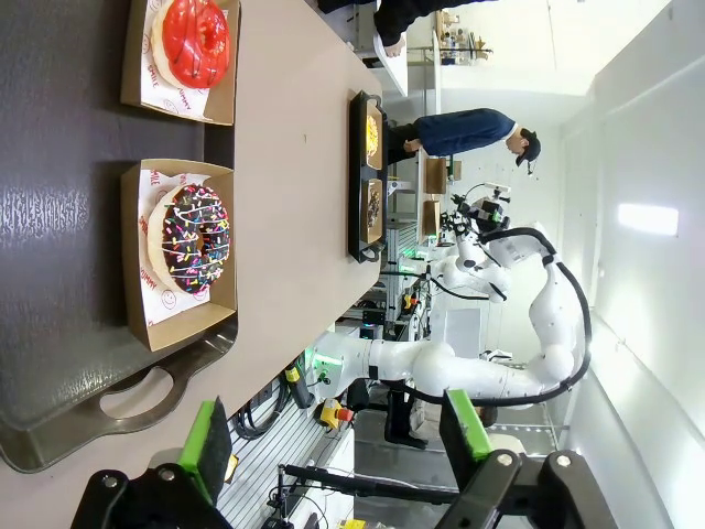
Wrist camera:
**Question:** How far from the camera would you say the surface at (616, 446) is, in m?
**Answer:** 2.653

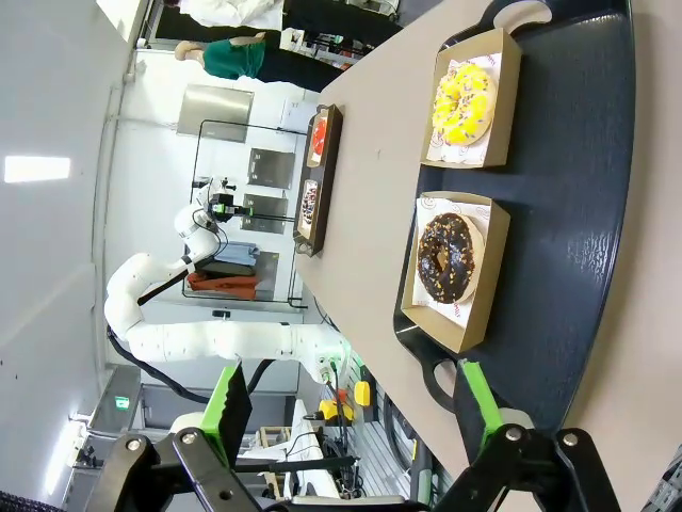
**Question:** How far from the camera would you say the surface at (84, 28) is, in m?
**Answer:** 2.055

